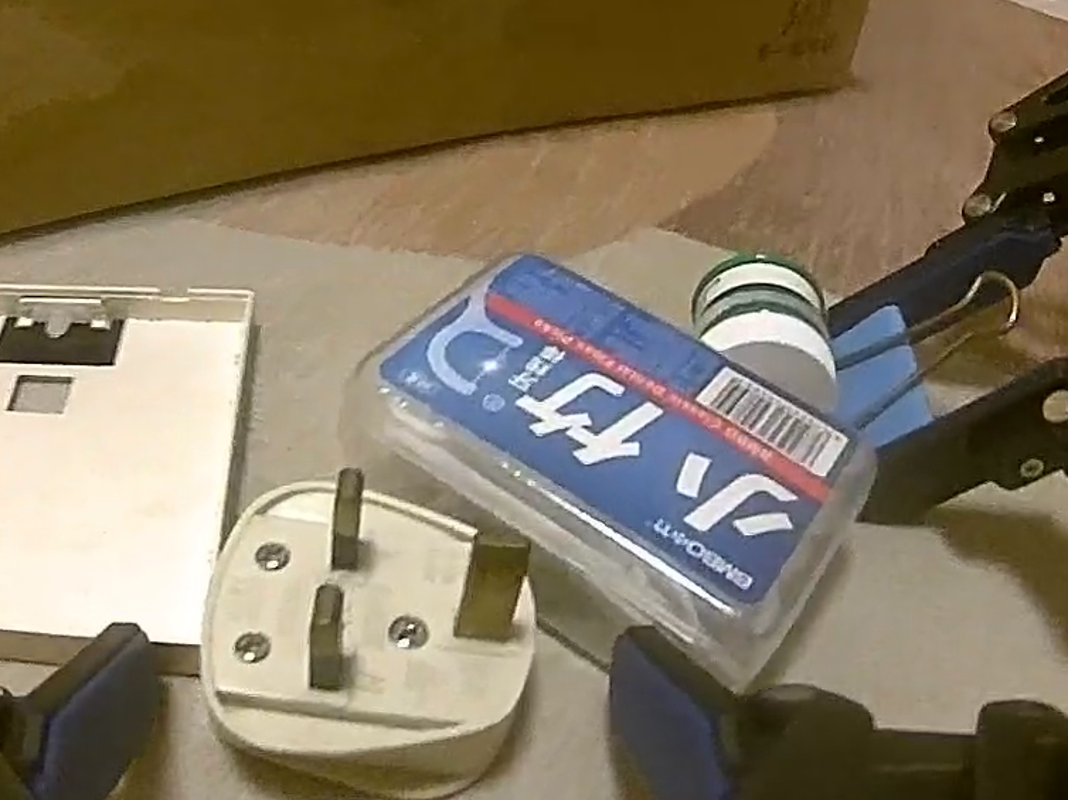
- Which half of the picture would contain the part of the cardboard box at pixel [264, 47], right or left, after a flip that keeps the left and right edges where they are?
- left
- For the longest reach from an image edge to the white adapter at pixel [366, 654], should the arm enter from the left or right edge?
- right
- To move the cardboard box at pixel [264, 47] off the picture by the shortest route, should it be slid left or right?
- left
